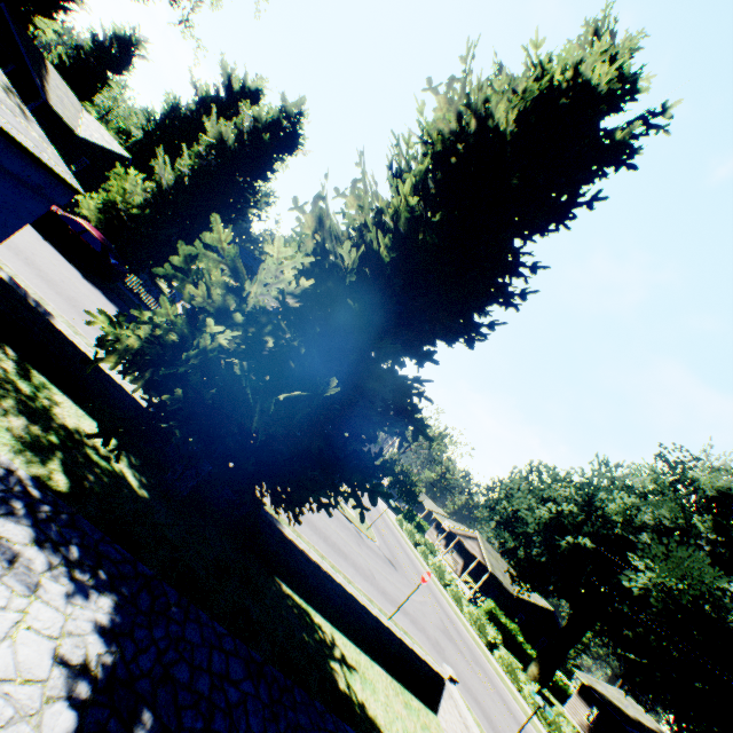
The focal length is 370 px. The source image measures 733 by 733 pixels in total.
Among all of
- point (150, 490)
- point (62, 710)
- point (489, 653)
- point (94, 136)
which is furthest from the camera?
point (94, 136)

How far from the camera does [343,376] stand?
7477 millimetres

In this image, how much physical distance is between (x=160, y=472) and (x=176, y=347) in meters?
3.58

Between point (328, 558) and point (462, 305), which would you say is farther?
point (328, 558)

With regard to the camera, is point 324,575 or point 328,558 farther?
point 328,558

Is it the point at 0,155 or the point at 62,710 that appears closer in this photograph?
the point at 62,710

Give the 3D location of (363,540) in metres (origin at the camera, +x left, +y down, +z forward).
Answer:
(0.17, 10.41, 21.98)

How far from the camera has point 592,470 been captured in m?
33.2

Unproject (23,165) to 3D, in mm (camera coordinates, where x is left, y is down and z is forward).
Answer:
(4164, -2440, 4449)

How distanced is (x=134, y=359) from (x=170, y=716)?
5.46 metres

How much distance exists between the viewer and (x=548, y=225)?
29.7ft

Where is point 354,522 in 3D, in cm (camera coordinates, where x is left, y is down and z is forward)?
(76, 992, 2325)

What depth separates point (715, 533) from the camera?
81.3 feet

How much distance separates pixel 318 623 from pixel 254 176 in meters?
24.5

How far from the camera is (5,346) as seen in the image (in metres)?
7.55

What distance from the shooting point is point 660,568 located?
70.2ft

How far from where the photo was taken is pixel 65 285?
1364 centimetres

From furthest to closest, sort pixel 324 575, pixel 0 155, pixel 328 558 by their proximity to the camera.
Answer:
pixel 328 558 > pixel 324 575 > pixel 0 155

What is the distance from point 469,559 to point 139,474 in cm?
5414

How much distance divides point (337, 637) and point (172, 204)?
73.6ft

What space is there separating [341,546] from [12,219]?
52.5 ft

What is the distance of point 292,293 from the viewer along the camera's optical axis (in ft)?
22.4

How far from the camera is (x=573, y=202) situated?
27.7ft
